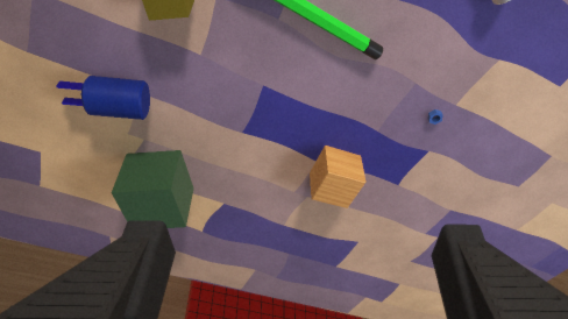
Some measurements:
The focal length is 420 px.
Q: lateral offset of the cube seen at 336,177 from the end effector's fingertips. right 24 millimetres
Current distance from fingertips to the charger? 213 millimetres
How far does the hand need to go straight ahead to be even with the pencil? 180 millimetres
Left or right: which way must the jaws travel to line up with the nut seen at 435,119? right
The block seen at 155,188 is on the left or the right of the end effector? left
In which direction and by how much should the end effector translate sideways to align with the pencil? left 3 millimetres
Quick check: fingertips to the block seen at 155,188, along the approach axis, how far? 143 millimetres
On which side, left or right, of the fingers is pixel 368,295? right
